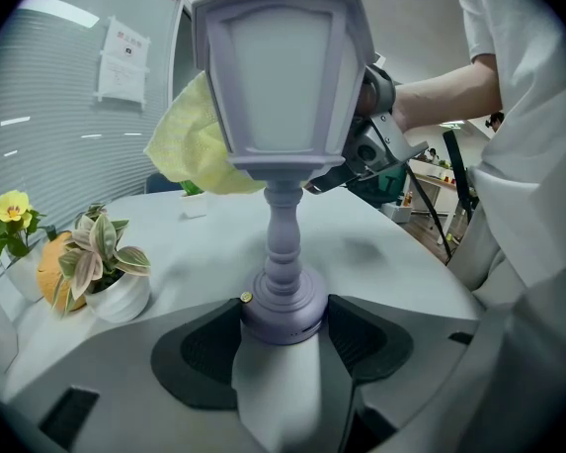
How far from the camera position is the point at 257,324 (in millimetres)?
86

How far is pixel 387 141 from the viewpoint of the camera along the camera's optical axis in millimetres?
95

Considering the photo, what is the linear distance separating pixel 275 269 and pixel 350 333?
0.06 meters

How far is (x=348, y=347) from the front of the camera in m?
0.06

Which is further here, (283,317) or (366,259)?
(366,259)

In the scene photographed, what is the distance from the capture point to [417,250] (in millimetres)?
175

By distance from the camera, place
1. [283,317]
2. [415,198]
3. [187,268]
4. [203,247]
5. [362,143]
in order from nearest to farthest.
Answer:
[283,317]
[362,143]
[187,268]
[203,247]
[415,198]

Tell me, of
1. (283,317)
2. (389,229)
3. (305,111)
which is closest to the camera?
(305,111)

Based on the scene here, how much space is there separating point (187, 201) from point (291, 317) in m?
0.27

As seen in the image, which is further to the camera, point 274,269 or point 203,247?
point 203,247

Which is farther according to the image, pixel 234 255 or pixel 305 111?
pixel 234 255

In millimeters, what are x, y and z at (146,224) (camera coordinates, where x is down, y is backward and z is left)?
(-4, -249, 287)

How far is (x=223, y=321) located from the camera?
6.9 cm

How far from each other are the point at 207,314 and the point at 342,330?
0.241ft

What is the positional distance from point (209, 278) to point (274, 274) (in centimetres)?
8.3

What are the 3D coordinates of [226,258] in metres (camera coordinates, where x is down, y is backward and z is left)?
(0.039, -0.170, 0.067)

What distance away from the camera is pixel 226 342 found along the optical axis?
0.07 metres

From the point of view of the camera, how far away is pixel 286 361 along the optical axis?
7.7 cm

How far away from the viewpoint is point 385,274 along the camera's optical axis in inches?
5.64

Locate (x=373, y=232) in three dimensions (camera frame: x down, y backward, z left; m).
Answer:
(0.011, -0.224, -0.151)

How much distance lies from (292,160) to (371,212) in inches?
12.79

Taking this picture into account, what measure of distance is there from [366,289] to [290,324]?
89 millimetres

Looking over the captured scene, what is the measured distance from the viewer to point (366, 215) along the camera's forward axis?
287mm
